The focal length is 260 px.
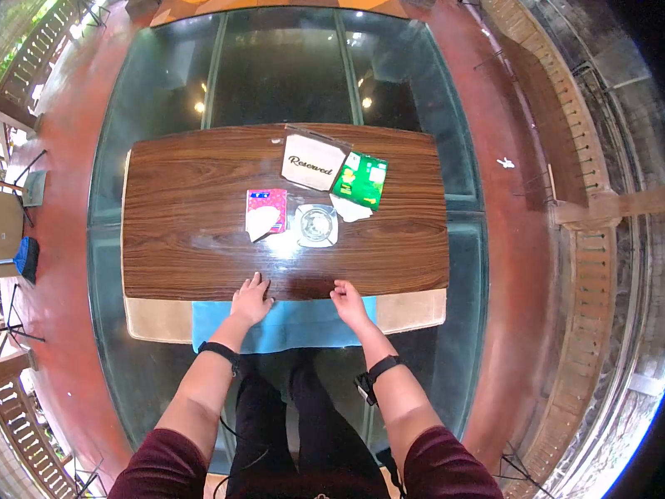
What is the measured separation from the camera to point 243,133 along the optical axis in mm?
656

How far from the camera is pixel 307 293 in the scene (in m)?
0.665

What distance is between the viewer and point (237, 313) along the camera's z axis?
46.5 centimetres

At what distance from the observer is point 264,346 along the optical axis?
938 mm

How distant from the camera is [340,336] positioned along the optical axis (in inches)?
38.34

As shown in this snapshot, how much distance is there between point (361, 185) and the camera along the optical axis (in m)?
0.684

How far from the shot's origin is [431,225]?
70.8cm

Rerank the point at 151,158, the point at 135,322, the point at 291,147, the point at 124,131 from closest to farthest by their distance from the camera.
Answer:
the point at 291,147
the point at 151,158
the point at 135,322
the point at 124,131

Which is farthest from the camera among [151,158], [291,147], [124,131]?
[124,131]

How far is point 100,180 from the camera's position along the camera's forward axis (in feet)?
2.837

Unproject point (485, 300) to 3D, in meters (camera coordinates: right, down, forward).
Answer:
(0.868, 0.283, 1.223)

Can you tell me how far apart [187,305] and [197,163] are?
66.2cm

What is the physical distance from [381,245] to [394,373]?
37.0 centimetres

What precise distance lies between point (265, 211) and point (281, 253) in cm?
12.4

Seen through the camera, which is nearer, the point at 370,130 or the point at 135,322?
the point at 370,130

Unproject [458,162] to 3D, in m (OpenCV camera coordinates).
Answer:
(0.736, -0.486, 1.273)

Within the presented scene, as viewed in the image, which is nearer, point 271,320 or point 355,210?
point 355,210

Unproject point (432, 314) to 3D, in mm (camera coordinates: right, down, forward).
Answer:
(488, 310, 1134)

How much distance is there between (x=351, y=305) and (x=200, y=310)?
2.148 feet

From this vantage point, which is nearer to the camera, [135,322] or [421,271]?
[421,271]

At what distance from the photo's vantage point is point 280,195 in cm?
58.7

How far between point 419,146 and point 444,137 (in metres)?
0.832

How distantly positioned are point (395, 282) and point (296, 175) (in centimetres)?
38.9
